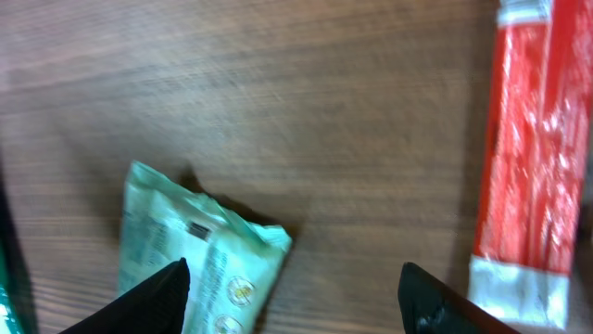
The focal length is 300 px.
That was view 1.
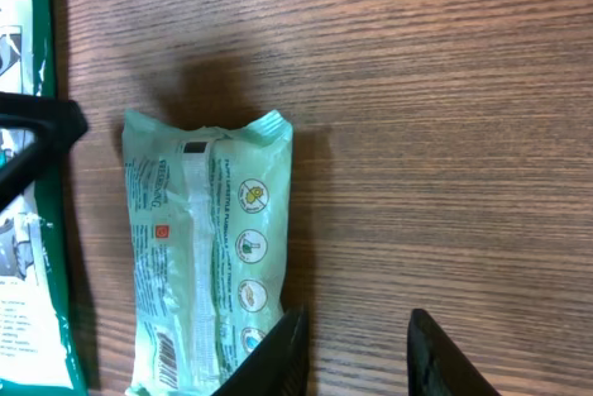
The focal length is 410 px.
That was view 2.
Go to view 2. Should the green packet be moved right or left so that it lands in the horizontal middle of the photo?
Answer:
right
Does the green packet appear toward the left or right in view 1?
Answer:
left
